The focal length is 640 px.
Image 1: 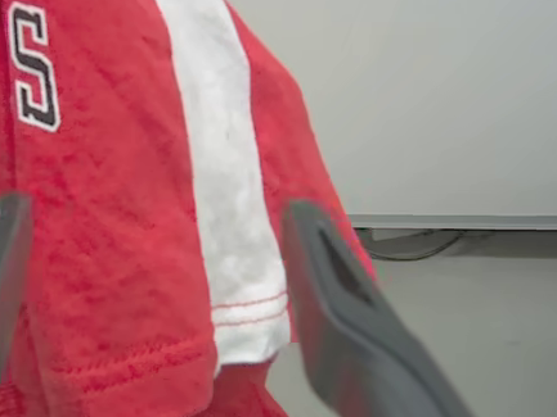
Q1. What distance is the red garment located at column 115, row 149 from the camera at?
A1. Around 13.2 cm

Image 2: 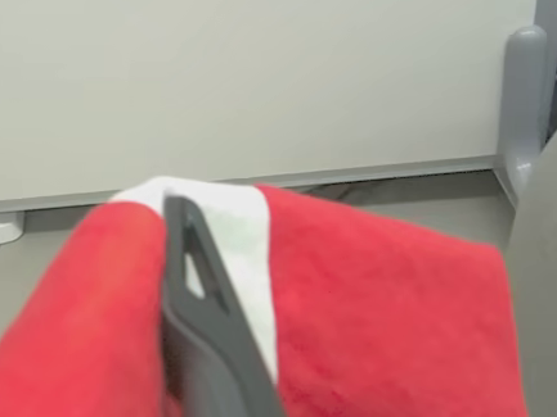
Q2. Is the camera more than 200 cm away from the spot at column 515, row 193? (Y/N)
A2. N

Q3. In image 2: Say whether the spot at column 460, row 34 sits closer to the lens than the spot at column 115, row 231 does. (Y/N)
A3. N

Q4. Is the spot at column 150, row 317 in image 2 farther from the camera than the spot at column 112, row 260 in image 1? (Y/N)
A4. N

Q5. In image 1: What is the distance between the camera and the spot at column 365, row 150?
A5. Around 77.8 cm

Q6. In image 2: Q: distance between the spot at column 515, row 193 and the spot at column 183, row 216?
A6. Around 74.8 cm

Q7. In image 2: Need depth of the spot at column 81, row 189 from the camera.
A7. Around 83.0 cm

